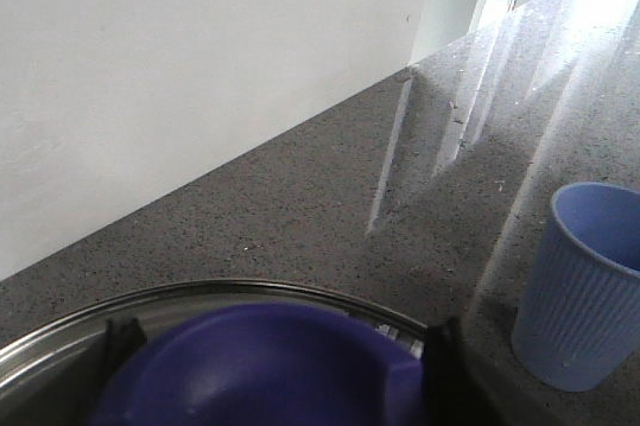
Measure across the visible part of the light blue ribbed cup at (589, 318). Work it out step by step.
Actual span ≈ 12.3 cm
Edges: (568, 390), (629, 190)
Span in the image = √((629 − 568)² + (390 − 190)²) = 209 px
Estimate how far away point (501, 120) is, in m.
0.630
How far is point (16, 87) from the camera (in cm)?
31.0
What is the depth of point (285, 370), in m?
0.106
